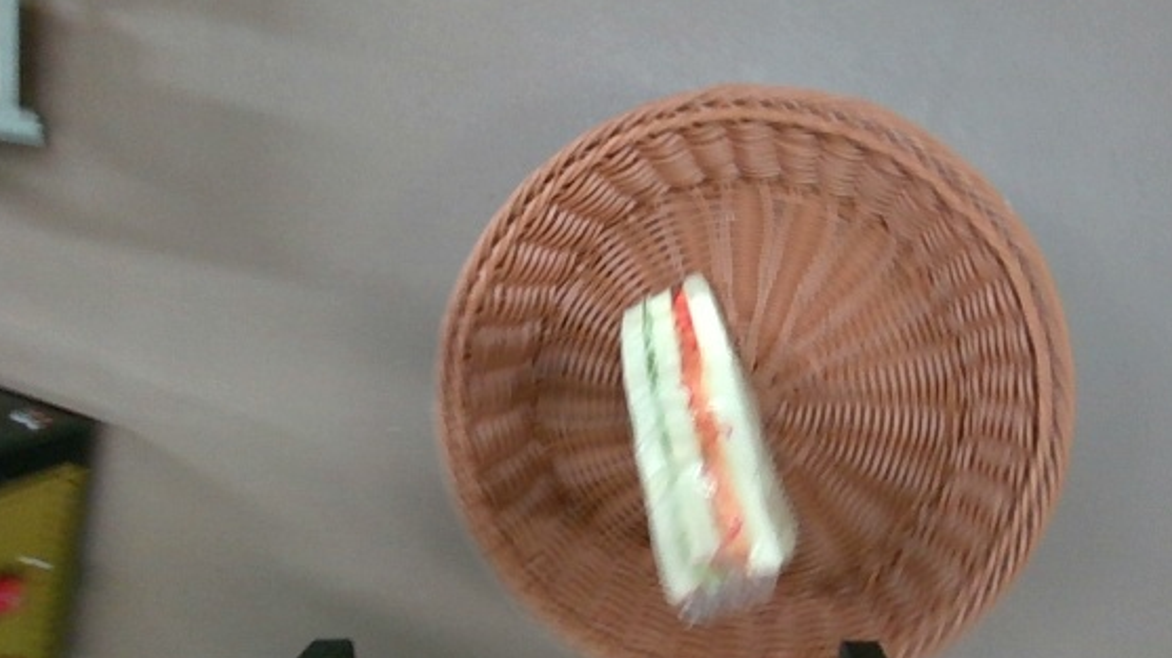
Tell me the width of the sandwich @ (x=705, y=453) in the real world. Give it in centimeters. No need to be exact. roughly 5 cm
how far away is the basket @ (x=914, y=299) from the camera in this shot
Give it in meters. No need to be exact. roughly 0.40 m
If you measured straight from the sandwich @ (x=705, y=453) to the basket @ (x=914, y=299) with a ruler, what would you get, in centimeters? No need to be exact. roughly 14 cm
